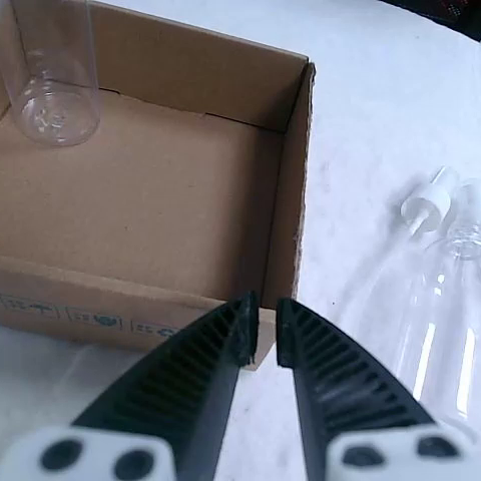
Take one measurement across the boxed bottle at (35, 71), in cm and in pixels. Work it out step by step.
Physical size ≈ 5.3 cm
Endpoints: (2, 75), (94, 66)
Apparent size = √((94 − 2)² + (75 − 66)²) = 92 px
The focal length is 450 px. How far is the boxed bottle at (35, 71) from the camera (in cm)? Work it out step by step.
Depth = focal length × physical size / apparent size = 450 × 5.3 / 92 = 25.9 cm
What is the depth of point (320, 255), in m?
0.274
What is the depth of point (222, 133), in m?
0.330
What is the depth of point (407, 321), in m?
0.261
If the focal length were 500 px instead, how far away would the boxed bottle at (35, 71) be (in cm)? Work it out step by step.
Depth = focal length × physical size / apparent size = 500 × 5.3 / 92 = 28.8 cm
